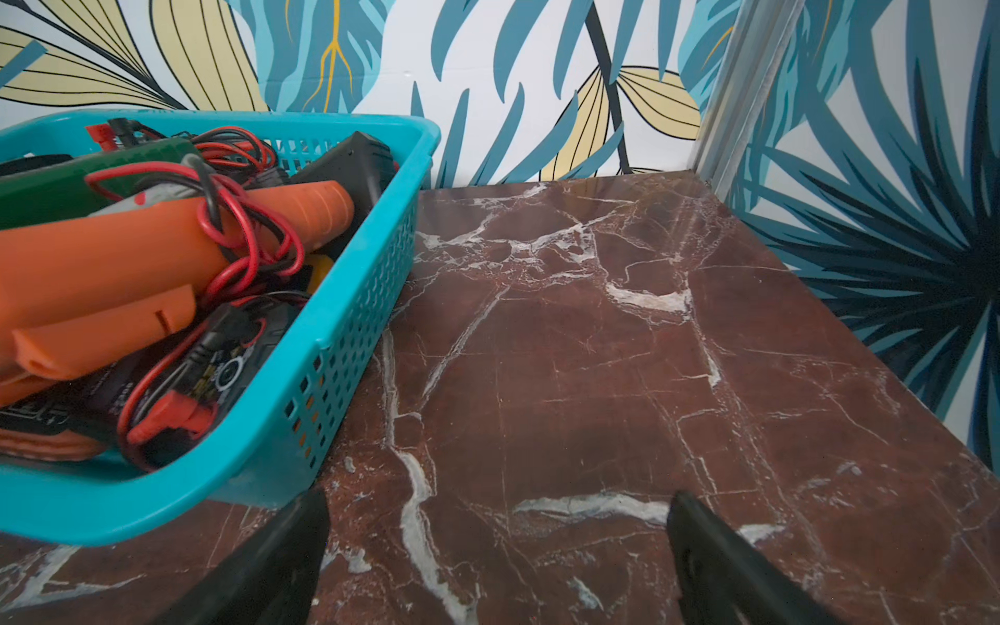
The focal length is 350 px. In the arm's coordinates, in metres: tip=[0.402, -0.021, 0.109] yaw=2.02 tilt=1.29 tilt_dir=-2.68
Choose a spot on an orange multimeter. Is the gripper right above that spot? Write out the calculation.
Orange multimeter: pixel (135, 259)
Spot straight below the gripper: (499, 593)
Gap right in the image: about -0.121 m
Gap up in the image: about 0.060 m
Image right, in the arm's axes = (cos(yaw), sin(yaw)) = (cos(2.02), sin(2.02)) = (-0.434, 0.901)
Image up, in the arm's axes = (-sin(yaw), cos(yaw)) = (-0.901, -0.434)
Move = gap right * image right + gap up * image up = -0.121 * (-0.434, 0.901) + 0.060 * (-0.901, -0.434) = (-0.002, -0.135) m
Target = tip + move = (0.402, -0.021) + (-0.002, -0.135) = (0.400, -0.156) m
Distance to move = sqrt((-0.002)^2 + (-0.135)^2) = 0.135 m
Lined up (within 0.02 m)? 0.135 >= 0.02, so no
